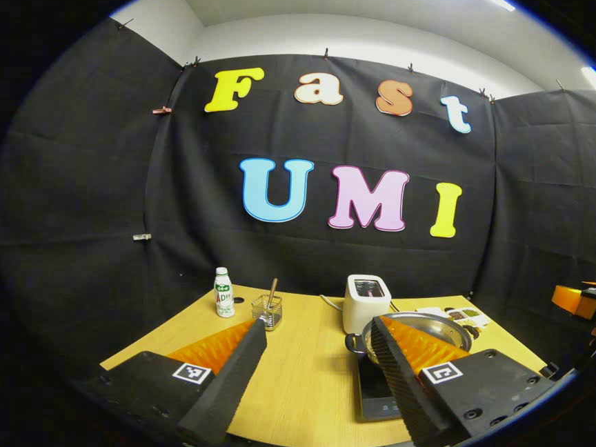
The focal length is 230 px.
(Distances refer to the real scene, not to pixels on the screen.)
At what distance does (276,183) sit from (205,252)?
519 millimetres

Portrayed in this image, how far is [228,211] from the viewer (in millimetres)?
1015

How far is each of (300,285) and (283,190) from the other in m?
0.510

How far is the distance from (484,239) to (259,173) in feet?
4.089

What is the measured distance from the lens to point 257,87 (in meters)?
0.951

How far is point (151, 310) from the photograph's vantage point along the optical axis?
90.4cm

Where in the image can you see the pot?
(439,326)

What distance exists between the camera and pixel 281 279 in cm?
103.4

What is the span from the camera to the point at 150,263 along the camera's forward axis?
956mm

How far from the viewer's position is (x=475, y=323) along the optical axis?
0.494 meters

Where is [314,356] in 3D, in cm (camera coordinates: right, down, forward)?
(3.2, 41.2, 50.5)

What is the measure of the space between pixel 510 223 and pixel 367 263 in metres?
0.870

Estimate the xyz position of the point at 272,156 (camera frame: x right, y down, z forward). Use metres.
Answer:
(-0.124, -0.346, 0.976)

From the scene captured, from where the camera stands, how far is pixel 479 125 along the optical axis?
836mm

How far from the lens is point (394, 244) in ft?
3.156
